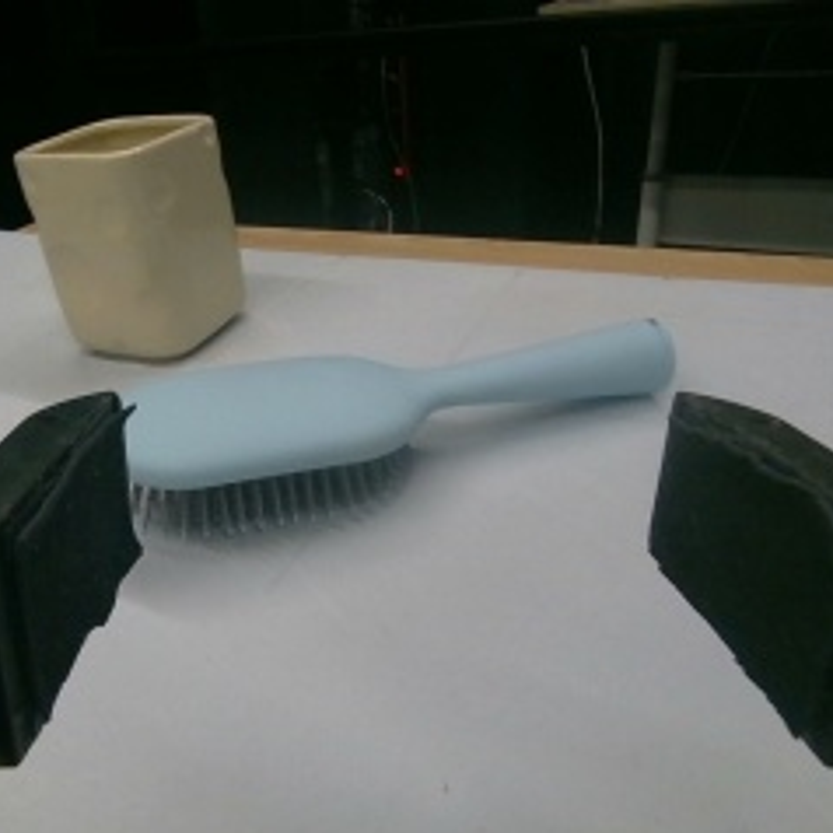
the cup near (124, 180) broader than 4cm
yes
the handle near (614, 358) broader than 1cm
yes
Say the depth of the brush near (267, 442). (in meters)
Close to 0.247m.
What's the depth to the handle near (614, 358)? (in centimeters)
The handle near (614, 358) sits about 29.6cm away.
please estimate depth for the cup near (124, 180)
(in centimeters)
The cup near (124, 180) sits about 33.7cm away.
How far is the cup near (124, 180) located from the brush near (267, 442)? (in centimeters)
Straight line: 16.2cm.
